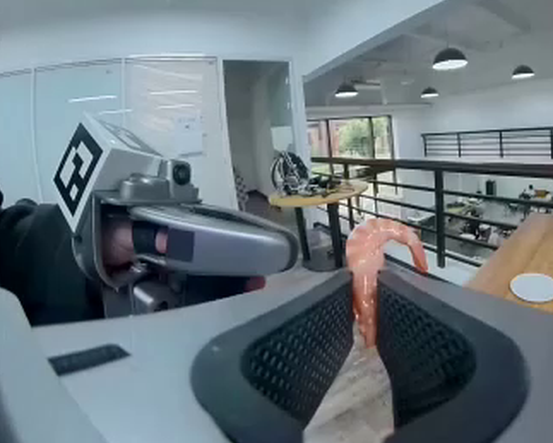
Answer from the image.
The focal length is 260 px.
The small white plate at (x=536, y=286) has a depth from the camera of 53.9 centimeters.
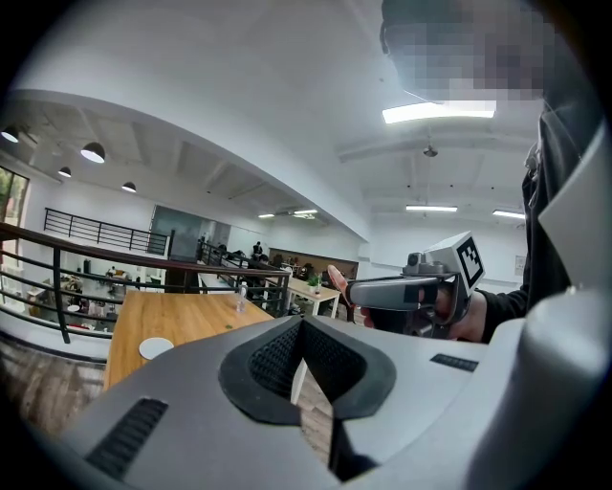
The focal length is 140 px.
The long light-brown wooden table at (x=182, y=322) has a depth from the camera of 61.5 centimeters.
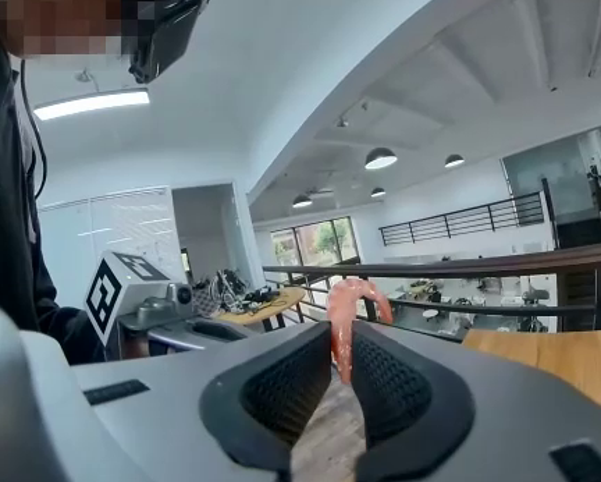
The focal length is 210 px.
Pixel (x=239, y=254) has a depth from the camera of 300.2 centimeters.
